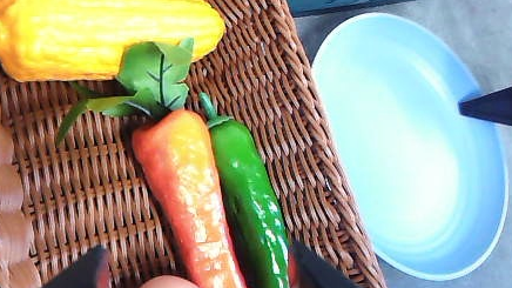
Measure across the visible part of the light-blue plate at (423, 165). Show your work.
Physical size ~ 20.8 cm
Opposite edges: (370, 13), (466, 272)
Size in pixels = sqrt((466 - 370)**2 + (272 - 13)**2) = 276 px
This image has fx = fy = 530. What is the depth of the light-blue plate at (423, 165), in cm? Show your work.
Depth = focal length * physical size / size in pixels = 530 * 20.8 / 276 = 39.9 cm
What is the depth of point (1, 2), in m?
0.242
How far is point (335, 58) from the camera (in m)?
0.415
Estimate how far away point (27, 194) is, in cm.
26.3
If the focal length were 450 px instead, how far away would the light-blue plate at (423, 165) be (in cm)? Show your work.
Depth = focal length * physical size / size in pixels = 450 * 20.8 / 276 = 33.9 cm
